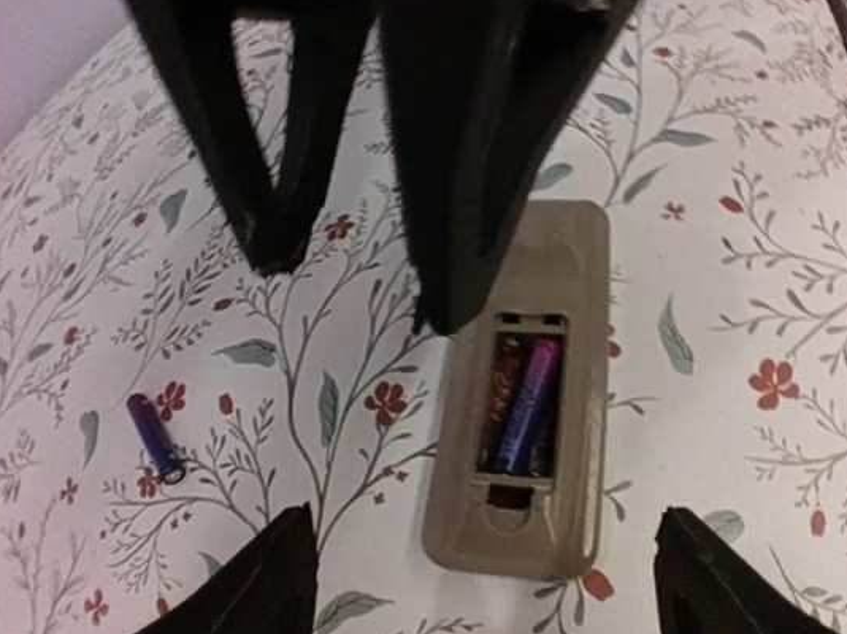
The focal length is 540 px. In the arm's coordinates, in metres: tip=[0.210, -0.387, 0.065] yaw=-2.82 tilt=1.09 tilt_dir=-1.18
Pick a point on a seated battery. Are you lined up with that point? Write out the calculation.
Seated battery: pixel (525, 401)
Where the gripper would land if lowered straight down: (508, 557)
Offset right in the image ~ 0.005 m
Offset up in the image ~ 0.045 m
Image right, in the arm's axes = (cos(yaw), sin(yaw)) = (cos(-2.82), sin(-2.82)) = (-0.949, -0.316)
Image up, in the arm's axes = (-sin(yaw), cos(yaw)) = (0.316, -0.949)
Move = offset right * image right + offset up * image up = 0.005 * (-0.949, -0.316) + 0.045 * (0.316, -0.949) = (0.009, -0.044) m
Target = tip + move = (0.210, -0.387) + (0.009, -0.044) = (0.219, -0.431) m
Distance to move = sqrt(0.009**2 + (-0.044)**2) = 0.045 m
Lined up (within 0.02 m)? 0.045 >= 0.02, so no
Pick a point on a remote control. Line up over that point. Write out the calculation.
Remote control: pixel (573, 263)
Where the gripper would land if lowered straight down: (508, 557)
Offset right in the image ~ 0.023 m
Offset up in the image ~ 0.090 m
Image right, in the arm's axes = (cos(yaw), sin(yaw)) = (cos(-2.82), sin(-2.82)) = (-0.949, -0.316)
Image up, in the arm's axes = (-sin(yaw), cos(yaw)) = (0.316, -0.949)
Move = offset right * image right + offset up * image up = 0.023 * (-0.949, -0.316) + 0.090 * (0.316, -0.949) = (0.007, -0.093) m
Target = tip + move = (0.210, -0.387) + (0.007, -0.093) = (0.217, -0.480) m
Distance to move = sqrt(0.007**2 + (-0.093)**2) = 0.093 m
Lined up already (within 0.02 m)? 0.093 >= 0.02, so no
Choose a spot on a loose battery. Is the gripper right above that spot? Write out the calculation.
Loose battery: pixel (154, 438)
Where the gripper would land if lowered straight down: (508, 557)
Offset right in the image ~ -0.136 m
Offset up in the image ~ 0.035 m
Image right, in the arm's axes = (cos(yaw), sin(yaw)) = (cos(-2.82), sin(-2.82)) = (-0.949, -0.316)
Image up, in the arm's axes = (-sin(yaw), cos(yaw)) = (0.316, -0.949)
Move = offset right * image right + offset up * image up = -0.136 * (-0.949, -0.316) + 0.035 * (0.316, -0.949) = (0.140, 0.010) m
Target = tip + move = (0.210, -0.387) + (0.140, 0.010) = (0.350, -0.377) m
Distance to move = sqrt(0.140**2 + 0.010**2) = 0.140 m
Lined up (within 0.02 m)? 0.140 >= 0.02, so no
